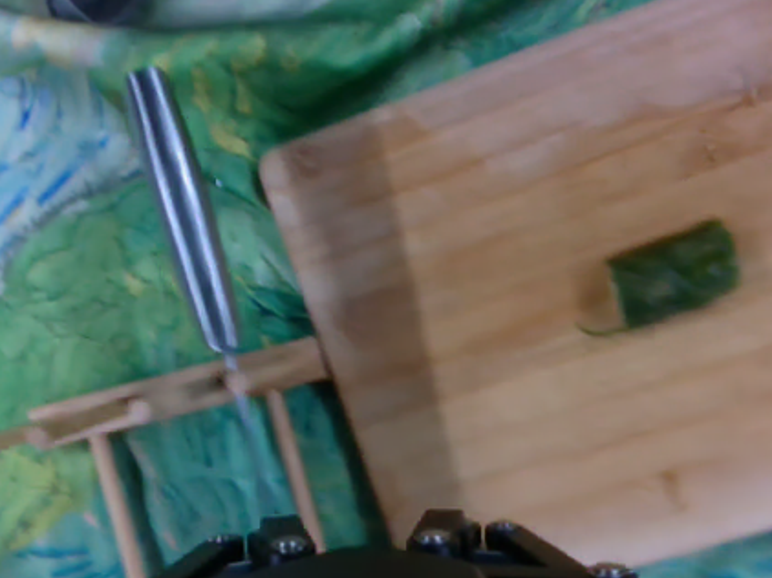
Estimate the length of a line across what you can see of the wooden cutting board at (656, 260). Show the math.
Actual span: about 23.6 cm
Endpoints: (590, 28), (736, 534)
Span in pixels = sqrt((736 - 590)^2 + (534 - 28)^2) = 527 px
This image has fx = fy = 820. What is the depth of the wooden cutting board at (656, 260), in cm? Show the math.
Distance from the camera = focal length * actual span / span in pixels = 820 * 23.6 / 527 = 36.7 cm
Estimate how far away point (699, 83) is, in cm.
36.3
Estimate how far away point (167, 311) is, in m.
0.424
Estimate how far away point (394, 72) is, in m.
0.392
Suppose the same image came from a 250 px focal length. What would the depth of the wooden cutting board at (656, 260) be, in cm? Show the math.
Distance from the camera = focal length * actual span / span in pixels = 250 * 23.6 / 527 = 11.2 cm
